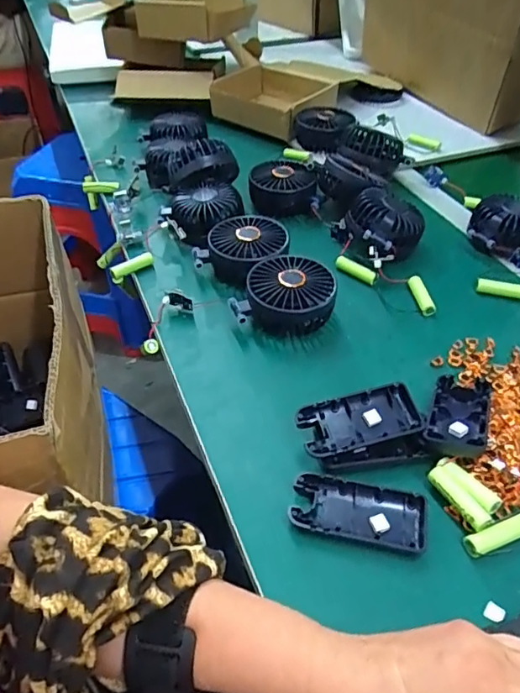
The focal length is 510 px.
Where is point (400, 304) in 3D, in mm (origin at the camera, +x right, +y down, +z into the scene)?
(146, -44, 534)

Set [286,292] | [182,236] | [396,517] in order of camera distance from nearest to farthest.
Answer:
[396,517], [286,292], [182,236]

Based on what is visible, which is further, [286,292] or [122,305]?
[122,305]

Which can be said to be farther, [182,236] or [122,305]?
[122,305]

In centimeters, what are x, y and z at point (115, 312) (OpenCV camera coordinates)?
(-38.7, -9.0, 137.7)

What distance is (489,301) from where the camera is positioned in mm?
540

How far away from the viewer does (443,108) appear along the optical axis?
2.892 feet

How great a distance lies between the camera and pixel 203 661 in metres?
0.250

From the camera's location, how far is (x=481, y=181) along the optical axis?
850 millimetres

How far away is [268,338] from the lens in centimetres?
50.1

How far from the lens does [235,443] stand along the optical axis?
0.419 m

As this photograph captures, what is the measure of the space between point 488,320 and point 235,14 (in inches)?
26.50

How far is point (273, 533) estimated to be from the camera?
1.210ft

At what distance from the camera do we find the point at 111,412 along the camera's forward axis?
2.342 feet

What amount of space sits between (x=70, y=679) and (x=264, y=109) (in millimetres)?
823

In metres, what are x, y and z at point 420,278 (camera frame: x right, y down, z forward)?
(0.172, -0.073, 0.551)

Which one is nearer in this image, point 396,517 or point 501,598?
point 501,598

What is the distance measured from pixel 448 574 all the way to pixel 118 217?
53.0 centimetres

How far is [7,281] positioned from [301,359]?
383 millimetres

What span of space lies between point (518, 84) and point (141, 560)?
0.823 metres

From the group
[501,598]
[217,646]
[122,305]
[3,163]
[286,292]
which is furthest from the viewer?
[3,163]

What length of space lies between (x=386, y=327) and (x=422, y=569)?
23.8 cm

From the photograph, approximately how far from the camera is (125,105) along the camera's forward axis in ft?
2.962
